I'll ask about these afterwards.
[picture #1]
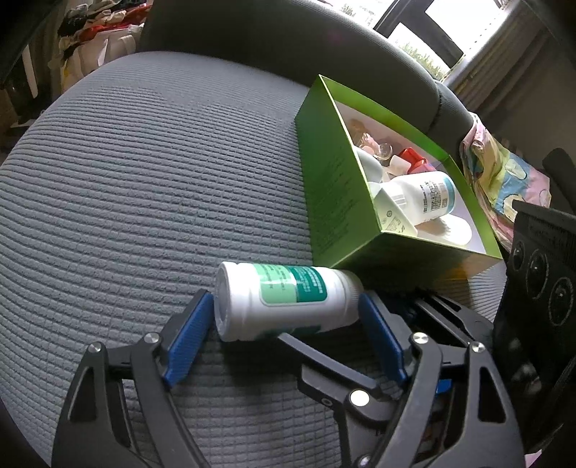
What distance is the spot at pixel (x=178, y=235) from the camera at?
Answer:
12.5 centimeters.
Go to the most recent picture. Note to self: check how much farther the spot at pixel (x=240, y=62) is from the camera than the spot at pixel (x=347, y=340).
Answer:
17.5 centimeters.
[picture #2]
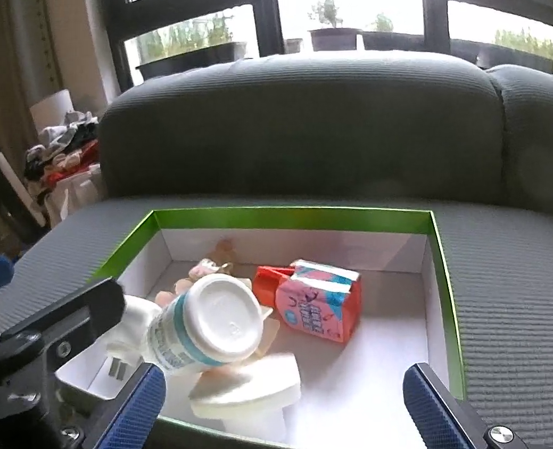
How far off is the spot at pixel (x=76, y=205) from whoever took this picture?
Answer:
64.2 centimeters.
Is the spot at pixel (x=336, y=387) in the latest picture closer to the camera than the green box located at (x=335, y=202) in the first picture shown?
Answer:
No.
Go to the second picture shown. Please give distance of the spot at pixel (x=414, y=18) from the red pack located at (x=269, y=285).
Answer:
117.0 centimeters.
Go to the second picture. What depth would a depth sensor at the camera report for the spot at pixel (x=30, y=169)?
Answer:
66.1 centimeters.
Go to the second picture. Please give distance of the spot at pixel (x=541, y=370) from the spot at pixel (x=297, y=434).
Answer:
19.6 centimeters.
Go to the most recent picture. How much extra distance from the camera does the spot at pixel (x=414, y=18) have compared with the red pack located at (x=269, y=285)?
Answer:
69.0 centimeters.
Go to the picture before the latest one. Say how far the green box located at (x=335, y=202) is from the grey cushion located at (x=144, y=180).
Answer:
13.6 centimeters.
